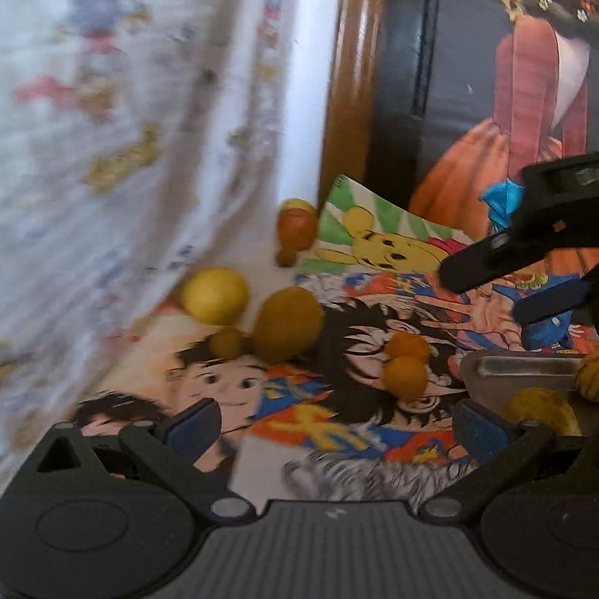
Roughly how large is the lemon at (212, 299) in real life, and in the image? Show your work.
Physical span ≈ 5.4 cm
Edges: (202, 321), (228, 268)
Span in the image = sqrt((228 - 202)^2 + (321 - 268)^2) = 59 px
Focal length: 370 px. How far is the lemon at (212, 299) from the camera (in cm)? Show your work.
Depth = focal length * physical span / span in the image = 370 * 5.4 / 59 = 33.9 cm
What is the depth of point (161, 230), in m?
0.250
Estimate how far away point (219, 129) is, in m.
0.301
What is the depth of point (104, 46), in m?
0.123
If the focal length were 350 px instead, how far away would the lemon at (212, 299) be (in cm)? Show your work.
Depth = focal length * physical span / span in the image = 350 * 5.4 / 59 = 32.0 cm
